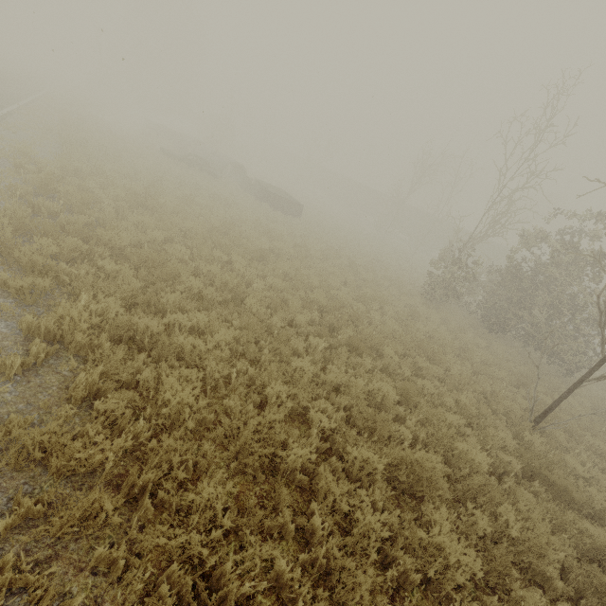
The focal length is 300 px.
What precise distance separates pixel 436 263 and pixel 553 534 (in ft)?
42.4

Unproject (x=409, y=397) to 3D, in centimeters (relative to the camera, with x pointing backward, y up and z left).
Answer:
(-712, -221, -250)

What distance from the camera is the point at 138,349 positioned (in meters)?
5.41

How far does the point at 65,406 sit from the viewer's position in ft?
12.2

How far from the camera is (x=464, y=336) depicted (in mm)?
12867

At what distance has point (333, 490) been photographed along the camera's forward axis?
3902mm

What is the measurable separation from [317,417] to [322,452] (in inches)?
21.2

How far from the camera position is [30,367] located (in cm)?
407

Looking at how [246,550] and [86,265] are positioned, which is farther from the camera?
[86,265]

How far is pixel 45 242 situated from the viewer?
5.70 metres

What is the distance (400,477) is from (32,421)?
498 centimetres

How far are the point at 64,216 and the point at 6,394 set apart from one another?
18.4 ft

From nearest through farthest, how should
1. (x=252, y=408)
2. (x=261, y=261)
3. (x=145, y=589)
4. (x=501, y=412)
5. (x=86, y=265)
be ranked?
(x=145, y=589) < (x=252, y=408) < (x=86, y=265) < (x=501, y=412) < (x=261, y=261)

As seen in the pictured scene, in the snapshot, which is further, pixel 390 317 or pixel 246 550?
pixel 390 317

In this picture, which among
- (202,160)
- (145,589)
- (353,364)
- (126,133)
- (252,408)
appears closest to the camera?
(145,589)

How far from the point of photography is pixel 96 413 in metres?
3.74

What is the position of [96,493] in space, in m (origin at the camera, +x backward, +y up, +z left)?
(-2.90, -1.83, 1.98)

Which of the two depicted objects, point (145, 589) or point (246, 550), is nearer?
point (145, 589)

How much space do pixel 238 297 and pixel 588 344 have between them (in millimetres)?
16689

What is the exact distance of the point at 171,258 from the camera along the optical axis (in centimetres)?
823

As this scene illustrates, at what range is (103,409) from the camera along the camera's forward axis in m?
3.76
